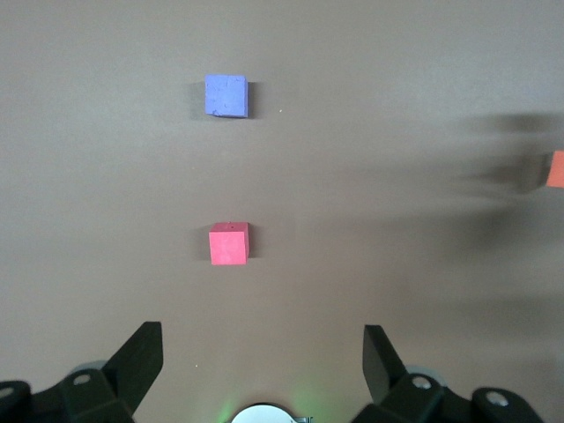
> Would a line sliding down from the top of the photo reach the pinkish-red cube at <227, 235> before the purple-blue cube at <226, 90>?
No
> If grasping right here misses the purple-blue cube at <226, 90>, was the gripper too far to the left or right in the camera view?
Right
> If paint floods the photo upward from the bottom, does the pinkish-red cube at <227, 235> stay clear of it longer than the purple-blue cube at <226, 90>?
No
